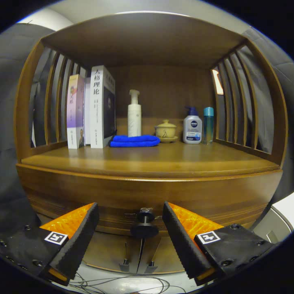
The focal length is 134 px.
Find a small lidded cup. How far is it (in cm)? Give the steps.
Pixel: (166, 130)
Edges: (155, 132), (176, 130)
Size in pixels = √((176 − 155)² + (132 − 130)²) = 21 px
Actual size ≈ 6.8 cm
Depth = focal length × actual size ÷ size in pixels = 134 × 6.8 ÷ 21 = 43.4 cm
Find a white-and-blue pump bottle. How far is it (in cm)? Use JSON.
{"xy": [192, 126], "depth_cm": 39.2}
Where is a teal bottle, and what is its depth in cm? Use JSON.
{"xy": [208, 122], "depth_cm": 38.5}
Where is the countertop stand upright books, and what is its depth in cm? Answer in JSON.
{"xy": [90, 108], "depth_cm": 31.7}
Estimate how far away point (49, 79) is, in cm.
25.7
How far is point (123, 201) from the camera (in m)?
0.173
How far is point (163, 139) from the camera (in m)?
0.411
